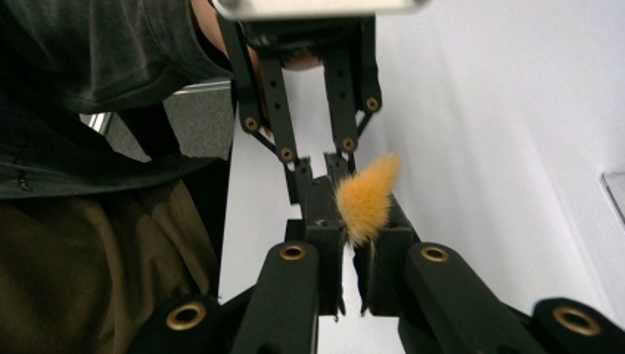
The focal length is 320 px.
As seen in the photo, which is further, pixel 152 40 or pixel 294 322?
pixel 152 40

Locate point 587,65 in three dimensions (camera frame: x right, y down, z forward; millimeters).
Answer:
(261, -106, 302)

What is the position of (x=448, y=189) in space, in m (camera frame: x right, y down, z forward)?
(0.112, 0.010, 0.263)

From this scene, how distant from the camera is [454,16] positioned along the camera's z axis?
1.164ft

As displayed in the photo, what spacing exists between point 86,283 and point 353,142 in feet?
0.927

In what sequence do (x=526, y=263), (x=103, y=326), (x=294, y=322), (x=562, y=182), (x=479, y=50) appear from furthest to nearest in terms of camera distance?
(x=479, y=50) → (x=103, y=326) → (x=562, y=182) → (x=526, y=263) → (x=294, y=322)

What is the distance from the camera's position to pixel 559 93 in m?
0.292

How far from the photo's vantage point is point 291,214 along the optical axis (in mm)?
271

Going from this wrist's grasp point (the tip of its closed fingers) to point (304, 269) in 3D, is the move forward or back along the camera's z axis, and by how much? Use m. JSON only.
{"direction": "back", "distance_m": 0.048}

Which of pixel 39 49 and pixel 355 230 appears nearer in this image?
pixel 355 230

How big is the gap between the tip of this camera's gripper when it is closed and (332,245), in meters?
0.039

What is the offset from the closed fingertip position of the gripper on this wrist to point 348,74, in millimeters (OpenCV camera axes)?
(9, -56, 42)

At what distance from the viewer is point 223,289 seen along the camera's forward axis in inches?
9.79

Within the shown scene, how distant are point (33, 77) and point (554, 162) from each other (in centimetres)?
50.1

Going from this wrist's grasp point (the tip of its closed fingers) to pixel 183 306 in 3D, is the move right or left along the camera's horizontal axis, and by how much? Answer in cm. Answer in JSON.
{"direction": "left", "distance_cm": 3.2}

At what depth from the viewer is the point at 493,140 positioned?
0.278m

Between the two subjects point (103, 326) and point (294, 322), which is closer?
point (294, 322)

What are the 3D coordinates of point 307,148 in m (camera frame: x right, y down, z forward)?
(-0.004, -0.027, 0.301)

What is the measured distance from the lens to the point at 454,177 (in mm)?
267

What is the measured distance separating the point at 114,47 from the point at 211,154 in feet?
2.705

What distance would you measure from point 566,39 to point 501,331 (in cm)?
39.0

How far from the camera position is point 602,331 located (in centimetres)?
5.1

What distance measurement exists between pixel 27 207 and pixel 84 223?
0.050 meters

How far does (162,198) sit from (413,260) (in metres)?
0.388

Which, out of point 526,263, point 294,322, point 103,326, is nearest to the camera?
point 294,322

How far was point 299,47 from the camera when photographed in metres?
0.148

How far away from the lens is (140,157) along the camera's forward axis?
109.9 cm
